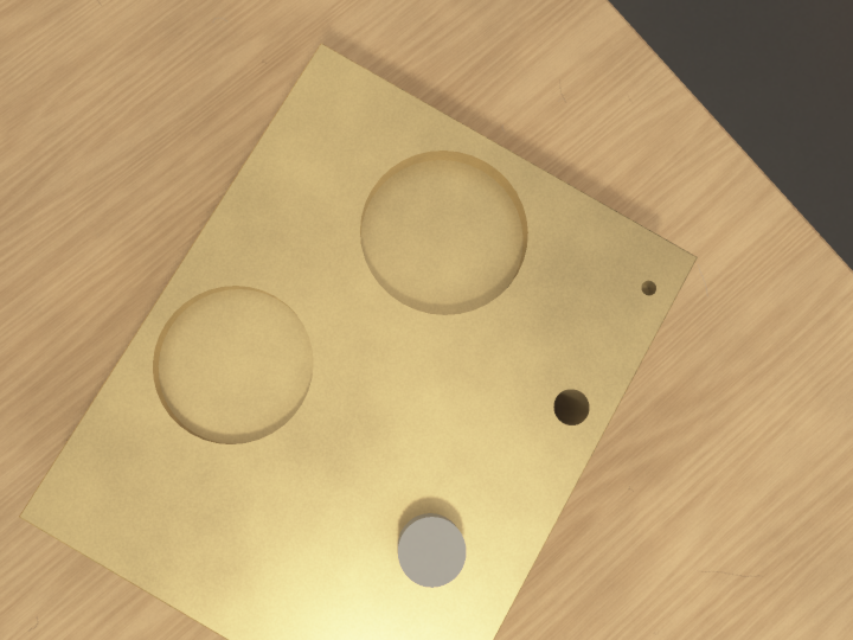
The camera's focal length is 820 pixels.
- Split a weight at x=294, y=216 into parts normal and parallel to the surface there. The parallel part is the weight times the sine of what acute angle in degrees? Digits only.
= 0
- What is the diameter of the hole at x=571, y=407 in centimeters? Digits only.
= 1
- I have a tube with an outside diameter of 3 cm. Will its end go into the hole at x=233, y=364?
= Yes
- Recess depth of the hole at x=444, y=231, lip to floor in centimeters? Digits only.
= 1
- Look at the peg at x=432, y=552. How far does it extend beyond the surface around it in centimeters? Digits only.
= 1
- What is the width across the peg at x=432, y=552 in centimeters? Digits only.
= 2
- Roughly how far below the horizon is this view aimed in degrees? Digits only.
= 82
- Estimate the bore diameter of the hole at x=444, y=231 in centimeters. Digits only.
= 5
